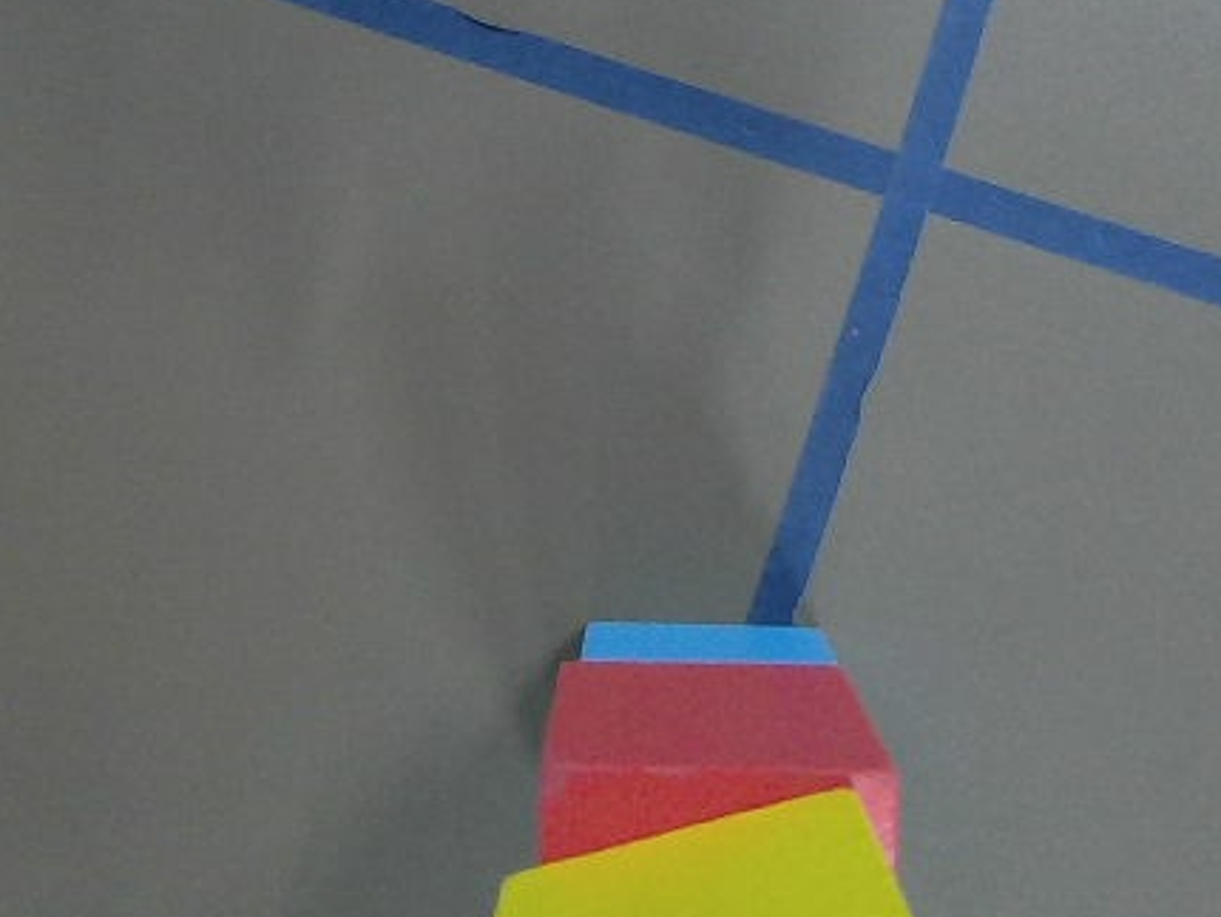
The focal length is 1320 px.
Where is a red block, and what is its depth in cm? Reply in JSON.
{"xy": [660, 767], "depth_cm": 19.9}
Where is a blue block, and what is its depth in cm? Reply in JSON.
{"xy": [609, 640], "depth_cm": 26.6}
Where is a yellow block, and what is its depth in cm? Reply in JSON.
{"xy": [702, 872], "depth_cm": 18.1}
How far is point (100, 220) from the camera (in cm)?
27.3
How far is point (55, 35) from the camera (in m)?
0.272
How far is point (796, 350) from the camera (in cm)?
27.6
